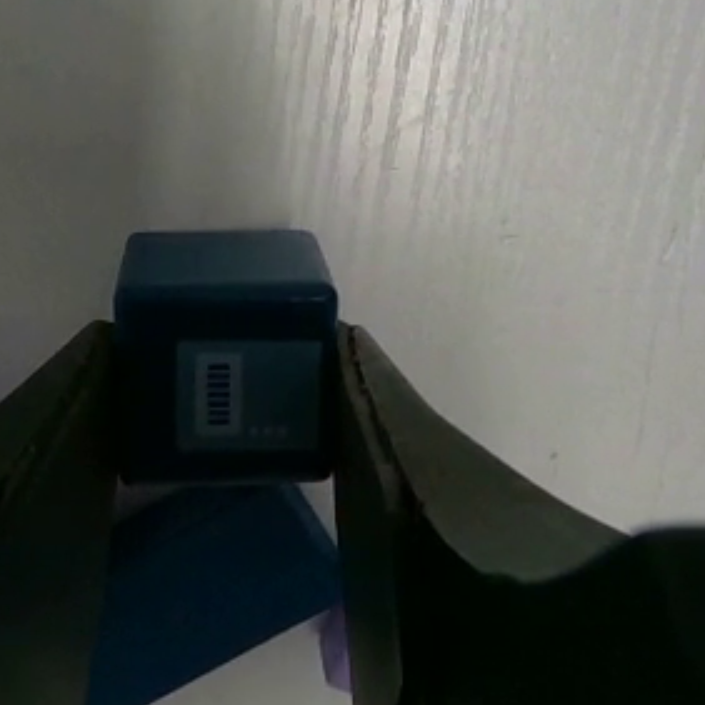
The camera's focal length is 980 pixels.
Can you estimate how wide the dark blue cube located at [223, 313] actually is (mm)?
About 29 millimeters.
